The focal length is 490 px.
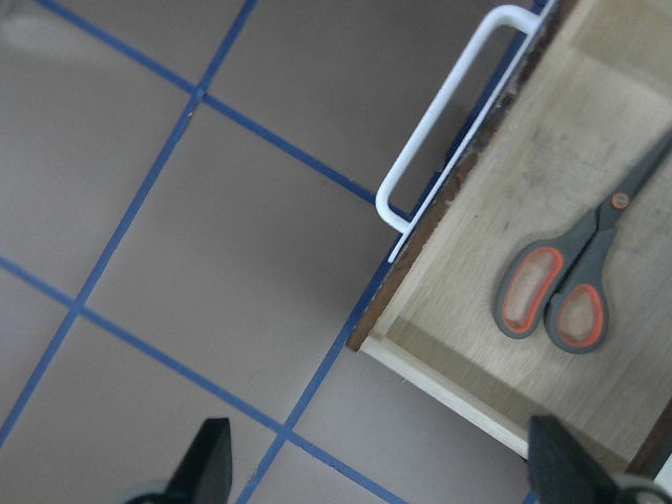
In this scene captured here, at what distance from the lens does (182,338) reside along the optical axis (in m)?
0.476

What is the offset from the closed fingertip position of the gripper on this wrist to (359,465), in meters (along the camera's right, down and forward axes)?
(0.007, 0.152, 0.315)

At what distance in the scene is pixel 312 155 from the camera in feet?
1.534

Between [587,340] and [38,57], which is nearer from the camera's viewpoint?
[587,340]

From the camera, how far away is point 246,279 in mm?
473

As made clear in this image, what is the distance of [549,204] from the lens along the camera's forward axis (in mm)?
346

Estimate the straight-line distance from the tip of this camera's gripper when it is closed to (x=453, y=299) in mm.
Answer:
205

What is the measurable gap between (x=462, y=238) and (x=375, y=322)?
10.6cm

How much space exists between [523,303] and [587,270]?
0.048 m

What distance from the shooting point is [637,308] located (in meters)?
0.338

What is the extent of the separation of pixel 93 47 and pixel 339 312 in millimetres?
351

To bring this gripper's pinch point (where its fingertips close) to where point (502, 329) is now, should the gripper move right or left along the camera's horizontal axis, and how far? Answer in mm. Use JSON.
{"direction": "right", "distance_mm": 102}

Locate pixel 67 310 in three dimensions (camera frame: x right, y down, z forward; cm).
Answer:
(-26.9, 5.8, 47.9)

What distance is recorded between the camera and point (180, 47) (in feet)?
1.535

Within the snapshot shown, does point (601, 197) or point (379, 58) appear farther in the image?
point (379, 58)

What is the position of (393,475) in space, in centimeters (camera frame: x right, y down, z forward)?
(5.1, 21.9, 47.4)

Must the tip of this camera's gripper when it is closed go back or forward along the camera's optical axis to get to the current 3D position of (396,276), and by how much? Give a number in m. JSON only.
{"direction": "forward", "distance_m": 0.129}

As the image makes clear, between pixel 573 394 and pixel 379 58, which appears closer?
pixel 573 394

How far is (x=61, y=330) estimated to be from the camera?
47.9cm

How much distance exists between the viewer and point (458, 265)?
352mm

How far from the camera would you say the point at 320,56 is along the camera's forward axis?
464mm

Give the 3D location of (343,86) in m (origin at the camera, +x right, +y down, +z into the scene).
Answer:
(0.003, -0.158, 0.465)

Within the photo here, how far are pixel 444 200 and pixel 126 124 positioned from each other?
33.9 centimetres

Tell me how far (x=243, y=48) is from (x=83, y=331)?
31.7 cm

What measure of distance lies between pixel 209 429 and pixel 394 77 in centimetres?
40.2
